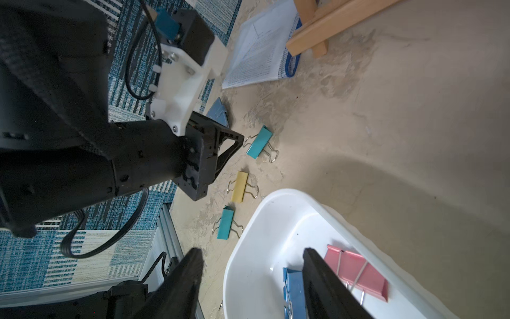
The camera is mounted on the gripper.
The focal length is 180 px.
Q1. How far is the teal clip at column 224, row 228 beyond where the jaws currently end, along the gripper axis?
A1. Something like 172 millimeters.

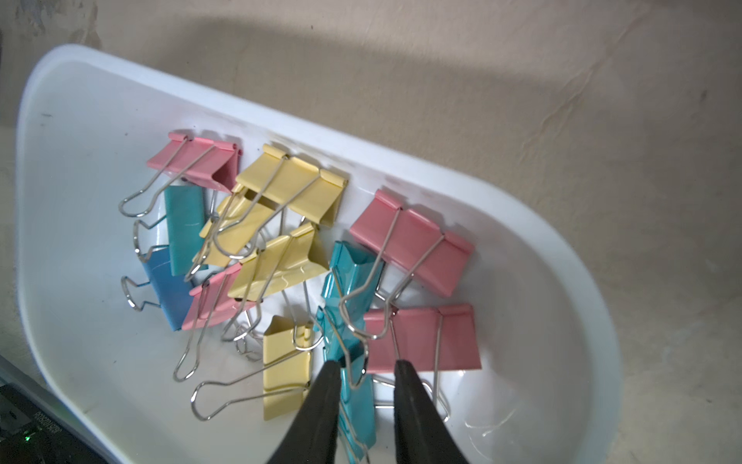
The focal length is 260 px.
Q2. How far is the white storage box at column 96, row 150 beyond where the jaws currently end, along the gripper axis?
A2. Something like 83 millimeters.

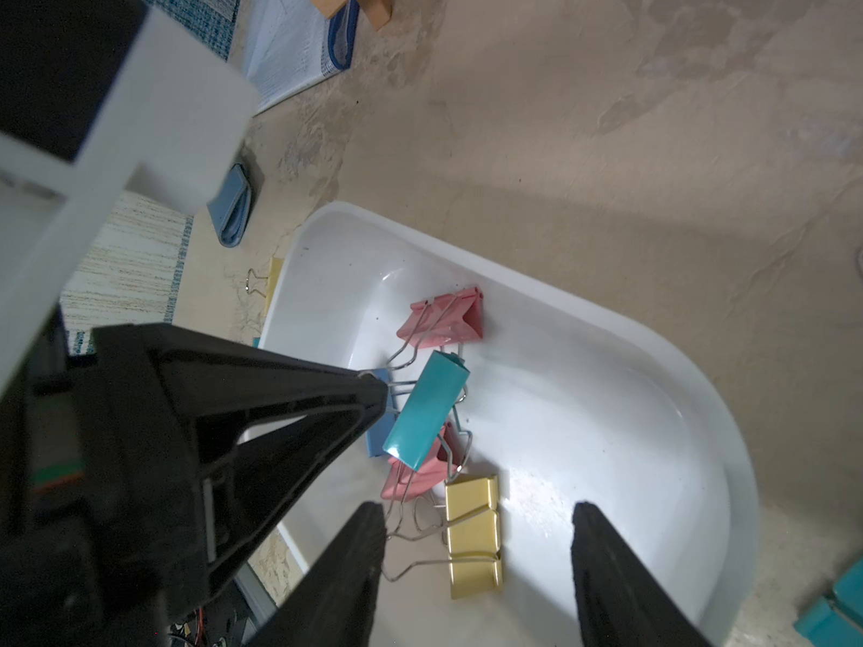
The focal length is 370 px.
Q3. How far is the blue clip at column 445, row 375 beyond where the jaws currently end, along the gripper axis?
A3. Something like 85 millimeters.

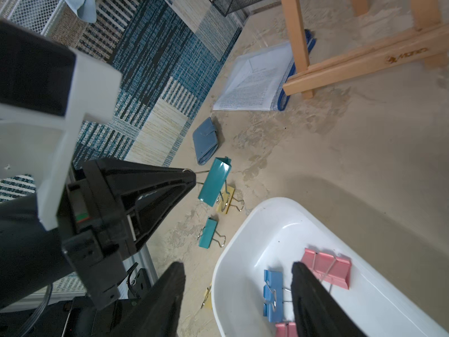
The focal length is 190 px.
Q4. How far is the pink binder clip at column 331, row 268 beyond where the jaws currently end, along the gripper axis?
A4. Something like 79 millimeters.

